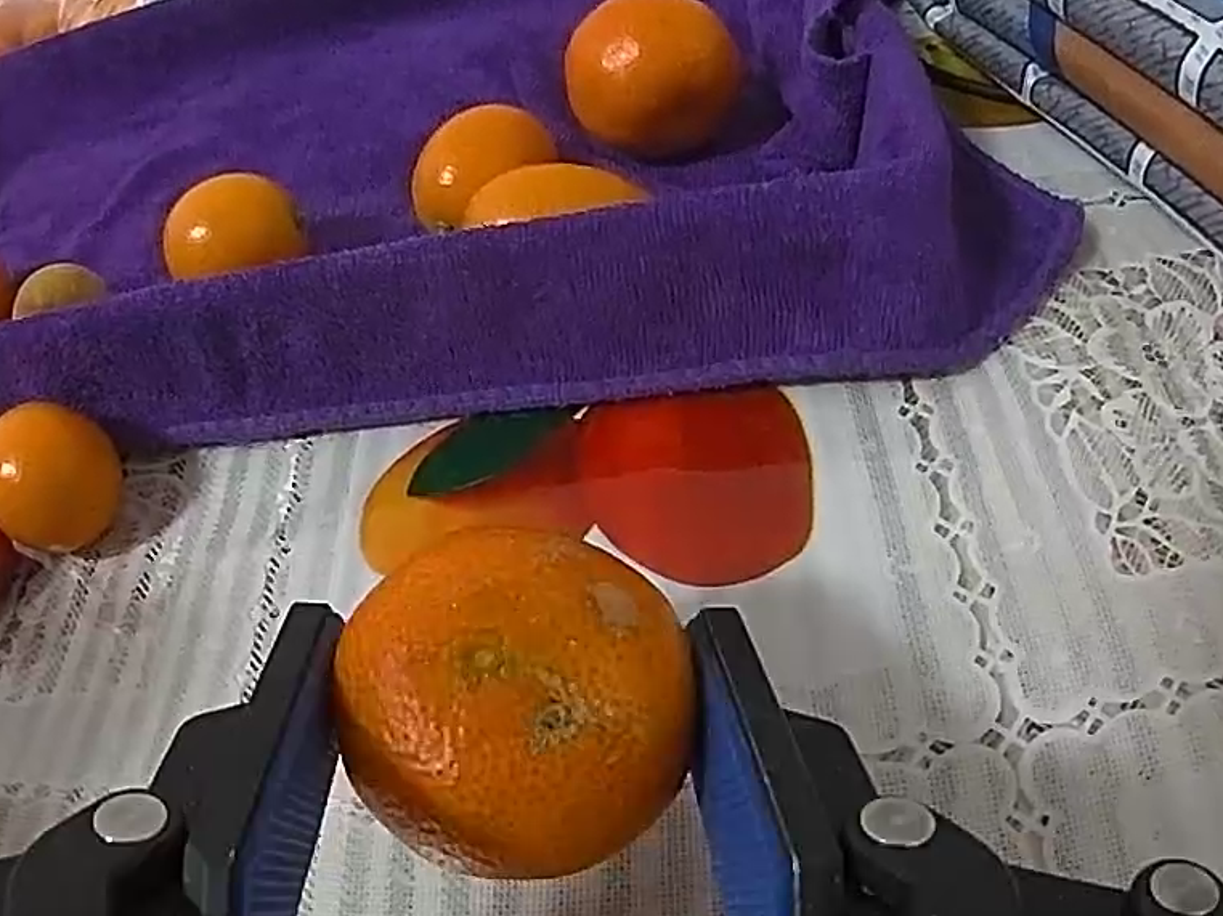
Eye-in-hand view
Does the orange at (516, 706) stretch wider than 70 millimetres?
Answer:
No
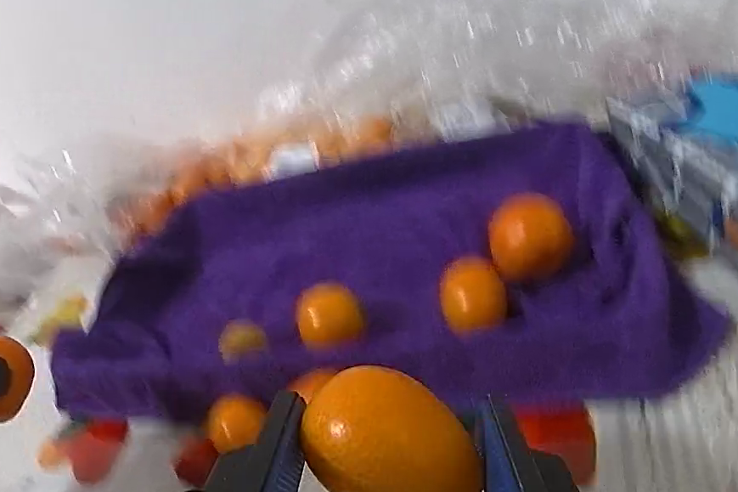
Does the small orange fruit at (530, 228) stretch wider than 97 millimetres?
Answer:
No
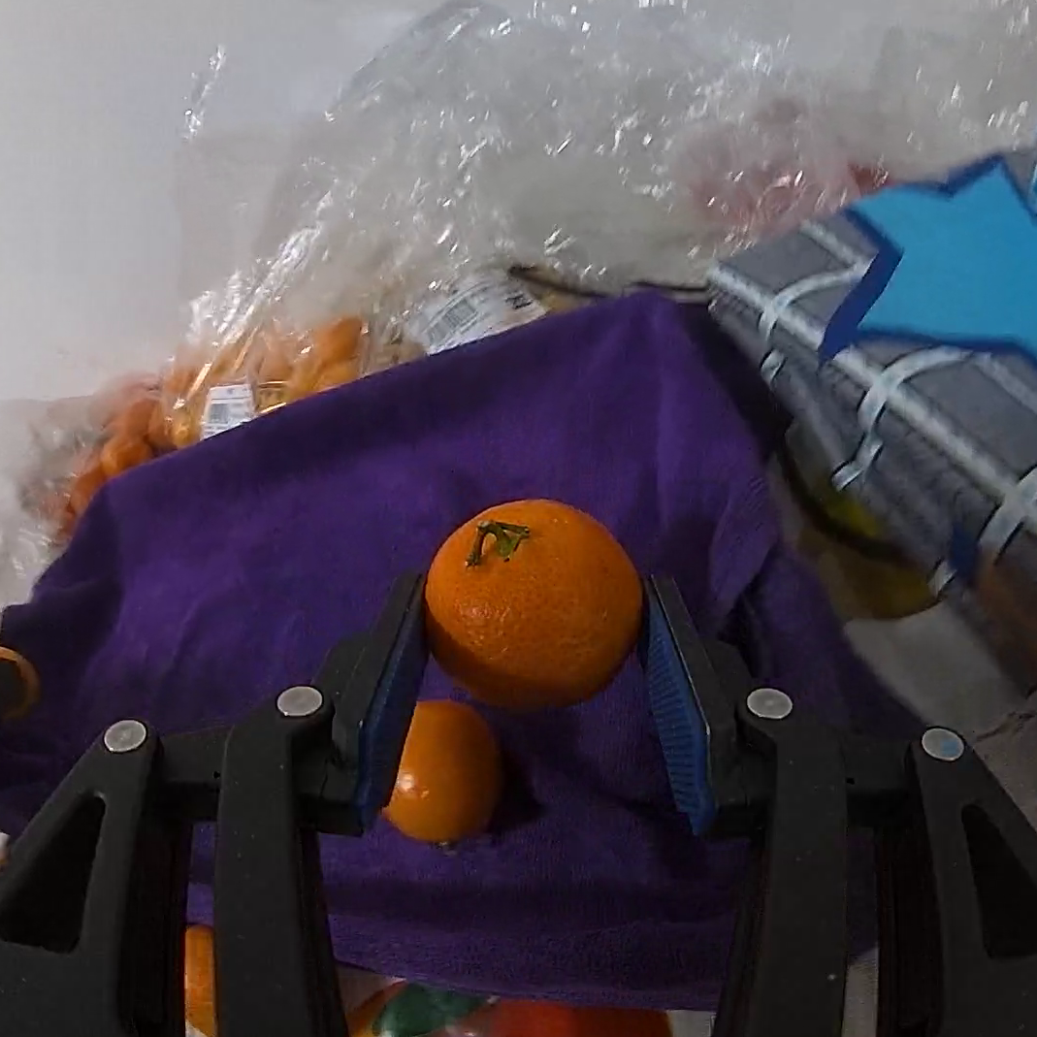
Does the larger orange at (531, 590) stretch wider than 17 millimetres?
Answer:
Yes
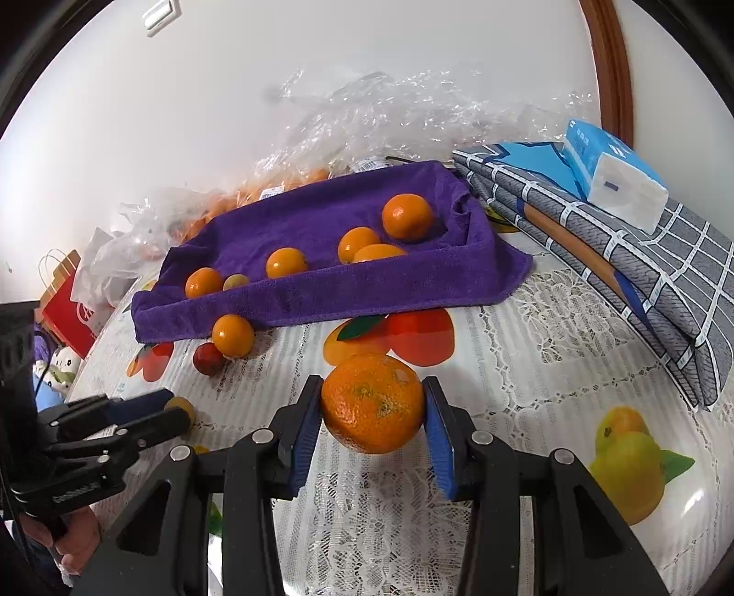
Does the oval orange fruit at (373, 402) stretch wider than 60 millimetres?
Answer:
No
